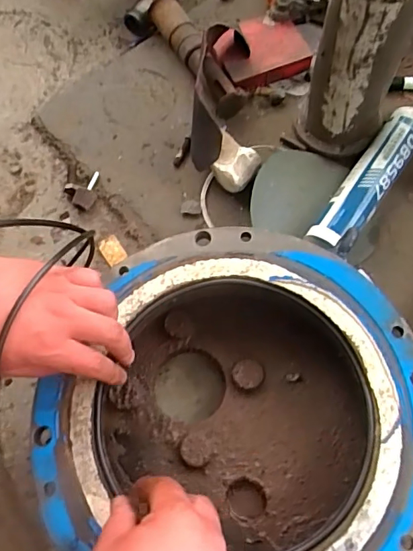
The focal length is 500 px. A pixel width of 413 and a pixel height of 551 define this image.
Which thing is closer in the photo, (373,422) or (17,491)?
(373,422)

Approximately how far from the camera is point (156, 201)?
0.64 metres

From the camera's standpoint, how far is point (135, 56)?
28.70 inches

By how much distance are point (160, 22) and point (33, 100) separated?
8.55 inches

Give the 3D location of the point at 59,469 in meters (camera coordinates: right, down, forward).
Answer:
(-0.129, 0.169, 0.447)

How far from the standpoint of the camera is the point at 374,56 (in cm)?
50.1

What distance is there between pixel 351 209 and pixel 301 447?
0.864 ft

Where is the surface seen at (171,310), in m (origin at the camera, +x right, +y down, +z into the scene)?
(-0.039, 0.039, 0.566)

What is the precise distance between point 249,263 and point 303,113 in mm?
272

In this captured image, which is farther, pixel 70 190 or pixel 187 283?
pixel 70 190

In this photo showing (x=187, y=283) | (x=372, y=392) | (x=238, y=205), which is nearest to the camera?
(x=372, y=392)

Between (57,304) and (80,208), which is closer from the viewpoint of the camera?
(57,304)

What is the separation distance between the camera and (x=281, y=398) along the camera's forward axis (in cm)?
53.7

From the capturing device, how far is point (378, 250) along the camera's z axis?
2.011 ft

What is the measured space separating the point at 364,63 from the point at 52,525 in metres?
0.52

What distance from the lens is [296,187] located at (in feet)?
2.06

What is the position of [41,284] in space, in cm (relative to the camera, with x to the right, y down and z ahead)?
(-13.9, 0.7, 42.2)

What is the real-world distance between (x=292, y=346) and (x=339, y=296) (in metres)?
0.09

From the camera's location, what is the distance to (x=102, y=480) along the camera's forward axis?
0.44 meters

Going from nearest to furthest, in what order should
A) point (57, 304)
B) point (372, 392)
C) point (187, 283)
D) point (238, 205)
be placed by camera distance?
point (57, 304) < point (372, 392) < point (187, 283) < point (238, 205)

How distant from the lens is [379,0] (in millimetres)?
440

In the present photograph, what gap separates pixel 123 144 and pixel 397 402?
0.46 metres

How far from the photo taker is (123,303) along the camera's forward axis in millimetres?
499
